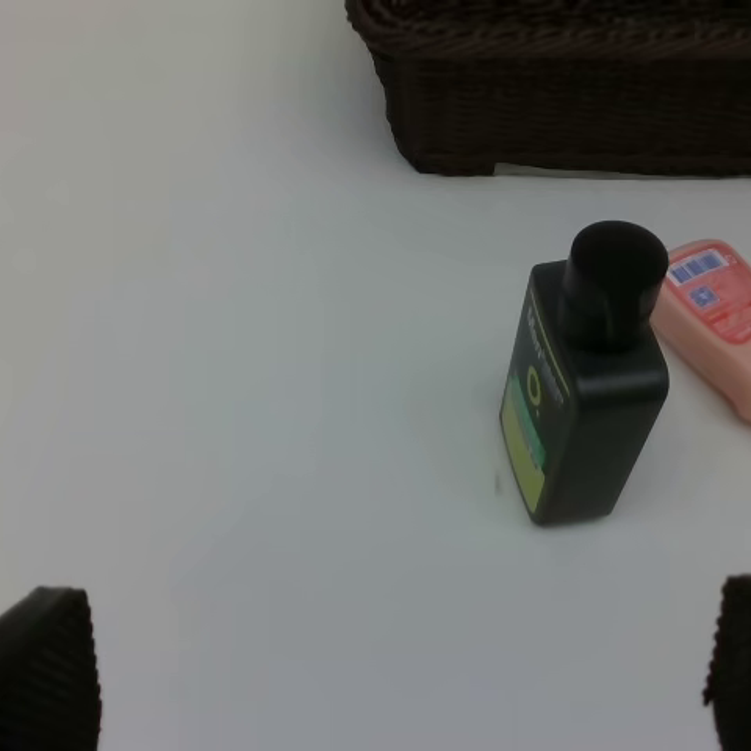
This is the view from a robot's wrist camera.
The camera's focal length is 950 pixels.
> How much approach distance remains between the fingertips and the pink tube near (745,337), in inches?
11.9
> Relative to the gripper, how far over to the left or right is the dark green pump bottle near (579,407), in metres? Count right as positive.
0.068
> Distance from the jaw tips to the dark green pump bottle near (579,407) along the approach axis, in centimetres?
19.8
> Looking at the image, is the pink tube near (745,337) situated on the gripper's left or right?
right
